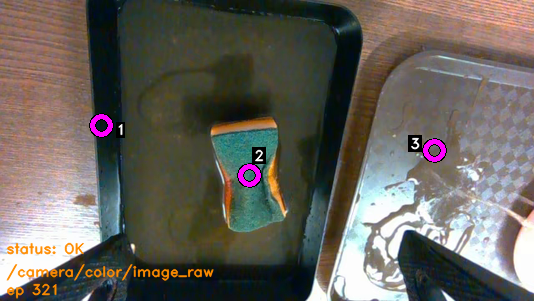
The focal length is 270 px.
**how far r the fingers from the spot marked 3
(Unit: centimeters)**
25.9

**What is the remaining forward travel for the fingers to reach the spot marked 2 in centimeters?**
12.5

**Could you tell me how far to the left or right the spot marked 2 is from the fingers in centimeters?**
left: 1.5

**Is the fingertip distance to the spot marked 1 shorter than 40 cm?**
Yes.

